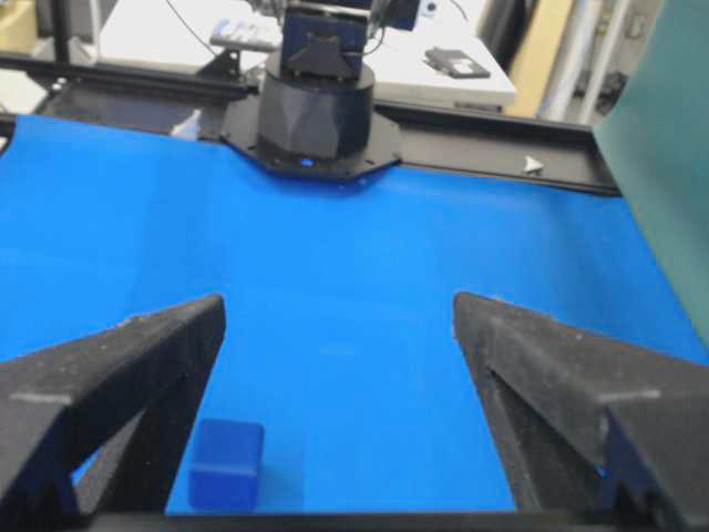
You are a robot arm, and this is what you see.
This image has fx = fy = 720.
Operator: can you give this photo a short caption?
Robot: gripper view over a workspace with a robot base behind
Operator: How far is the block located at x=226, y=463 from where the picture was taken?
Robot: 402 mm.
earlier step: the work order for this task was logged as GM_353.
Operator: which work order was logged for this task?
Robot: the work order logged was GM_353.
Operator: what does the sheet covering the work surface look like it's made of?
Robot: some kind of fabric or cloth
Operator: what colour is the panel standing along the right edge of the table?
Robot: it's a green-teal colour.
